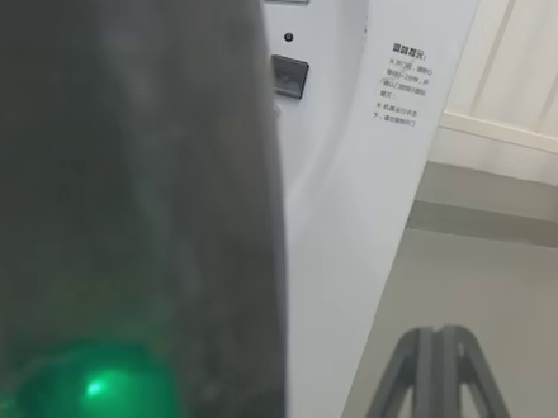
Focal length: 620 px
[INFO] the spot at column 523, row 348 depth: 97.3 cm.
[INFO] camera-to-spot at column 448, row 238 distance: 129.8 cm.
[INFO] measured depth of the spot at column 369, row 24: 33.6 cm.
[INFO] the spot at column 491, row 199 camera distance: 137.6 cm.
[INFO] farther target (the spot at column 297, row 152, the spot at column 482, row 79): The spot at column 482, row 79.
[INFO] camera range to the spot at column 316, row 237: 39.5 cm.
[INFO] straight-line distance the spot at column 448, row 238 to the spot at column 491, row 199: 17.1 cm.
